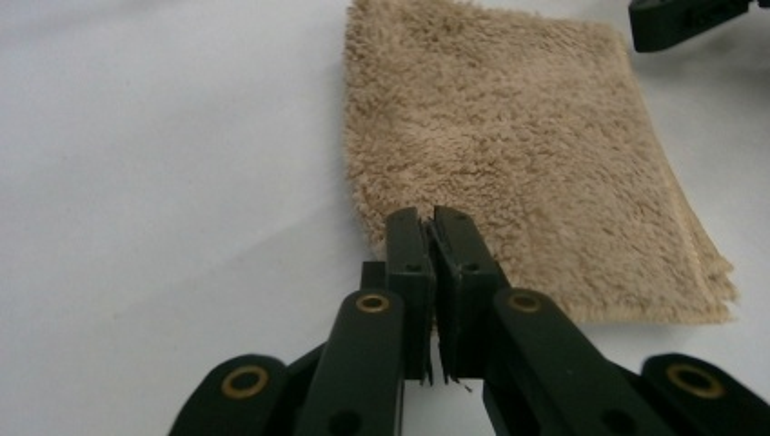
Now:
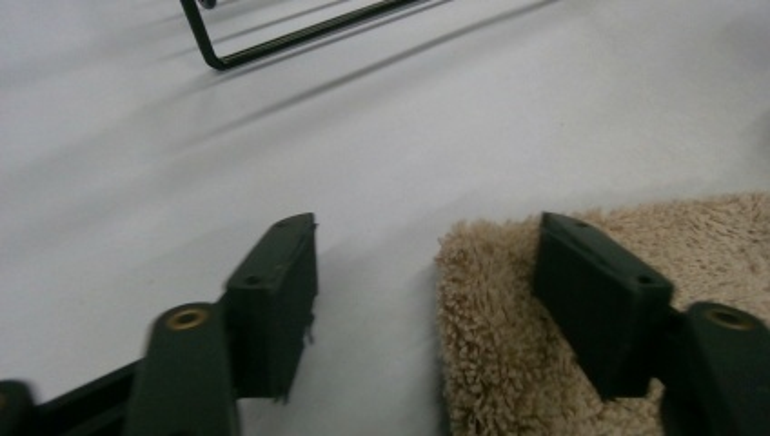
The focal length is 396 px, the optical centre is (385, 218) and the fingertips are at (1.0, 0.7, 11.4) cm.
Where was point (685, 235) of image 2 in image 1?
[539, 39]
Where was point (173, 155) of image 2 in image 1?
out of view
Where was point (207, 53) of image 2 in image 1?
out of view
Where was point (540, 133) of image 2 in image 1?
out of view
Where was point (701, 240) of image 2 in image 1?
[551, 45]
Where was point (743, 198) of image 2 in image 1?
[588, 24]
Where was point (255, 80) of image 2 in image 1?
out of view
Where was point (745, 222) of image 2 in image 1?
[585, 38]
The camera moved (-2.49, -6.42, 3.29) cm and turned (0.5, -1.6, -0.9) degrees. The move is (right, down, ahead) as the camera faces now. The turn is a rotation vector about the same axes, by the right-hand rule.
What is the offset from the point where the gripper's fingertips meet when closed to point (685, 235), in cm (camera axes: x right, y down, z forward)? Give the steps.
In image 1: (539, 39)
Lens distortion: small
Without the rotation = (539, 39) rotated by (-0.5, 1.6, 0.9) degrees = (554, 44)
Shift in y = 44 - 235 = -191 px
Pixels from centre = 44 - 218 = -174 px
Depth = (focal length * move down - pixels from centre * move ahead) / shift = (396 * (-6.42) - (-174) * 3.29) / (-191) = (-2542.32 - (-572.46)) / (-191) = -1969.86 / (-191) = 10.3 cm
Right of the camera = (x - centre x) * depth / focal length = (685 - 385) * 10.3 / 396 = 7.8 cm
Down from the camera = (y - centre y) * depth / focal length = (235 - 218) * 10.3 / 396 = 0.4 cm
Offset = (right, down, depth) - fingertips = (7.8, 0.4, 10.3) - (1.0, 0.7, 11.4) = (6.8, -0.3, -1.1) cm
Between the fingers? no
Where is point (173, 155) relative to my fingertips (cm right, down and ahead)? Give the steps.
In image 1: out of view, so can't triangulate
Depth ~ 12.7 cm
Right of the camera = (x - centre x) * depth / focal length = (173 - 385) * 12.7 / 396 = -6.8 cm
Down from the camera = (y - centre y) * depth / focal length = (155 - 218) * 12.7 / 396 = -2.0 cm
Offset = (right, down, depth) - fingertips = (-6.8, -2.0, 12.7) - (1.0, 0.7, 11.4) = (-7.8, -2.7, 1.3) cm
Between the fingers? no
